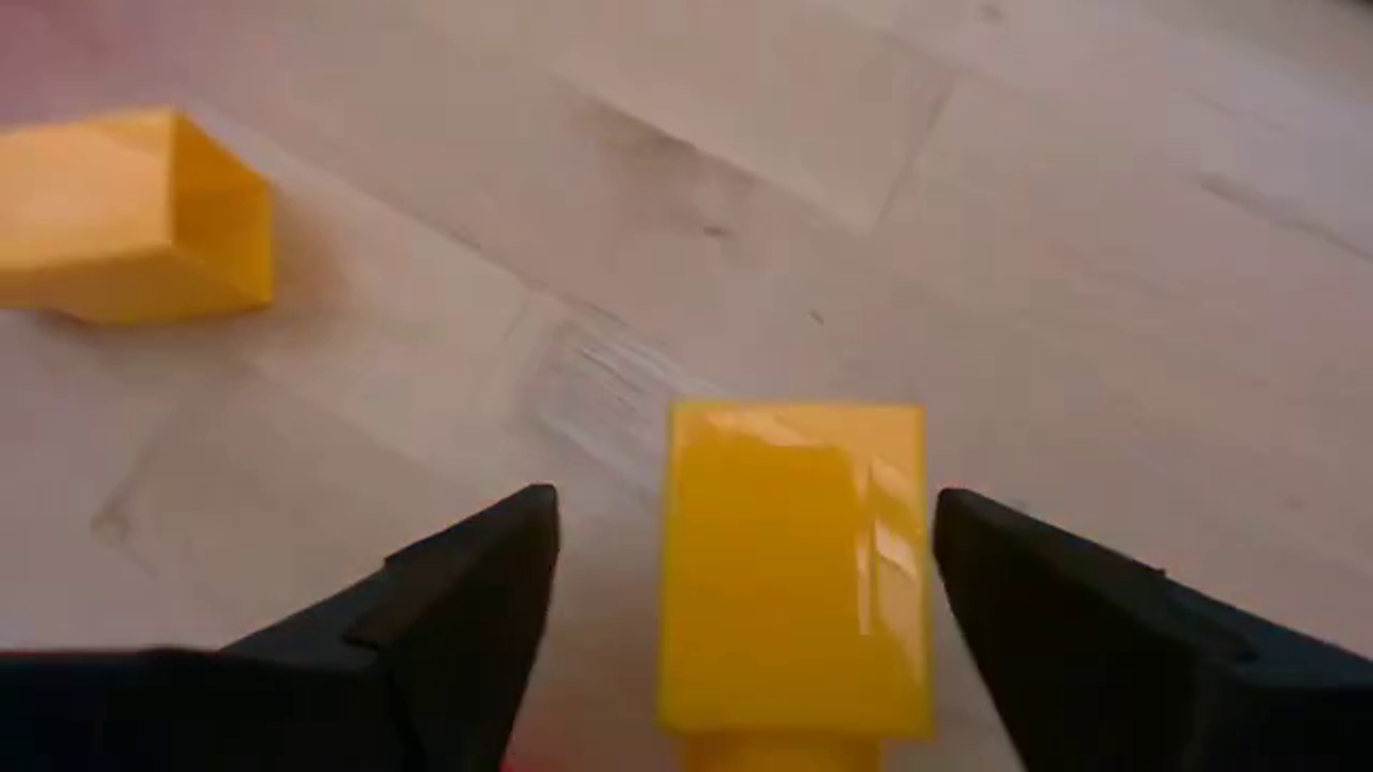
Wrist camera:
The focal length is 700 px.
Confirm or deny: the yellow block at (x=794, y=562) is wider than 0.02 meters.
Yep

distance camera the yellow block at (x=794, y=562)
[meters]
Roughly 0.084 meters.

